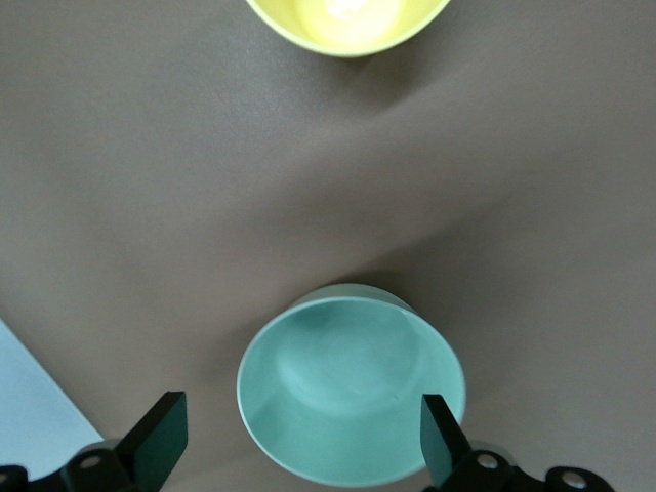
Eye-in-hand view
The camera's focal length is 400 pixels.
Question: Check: the sage-green bowl near (351, 385) lies to the left of the end effector?
Answer: nope

Question: how far in front of the tool tip is the sage-green bowl near (351, 385), along the approach
Say it as you would aloud.
Answer: nine centimetres

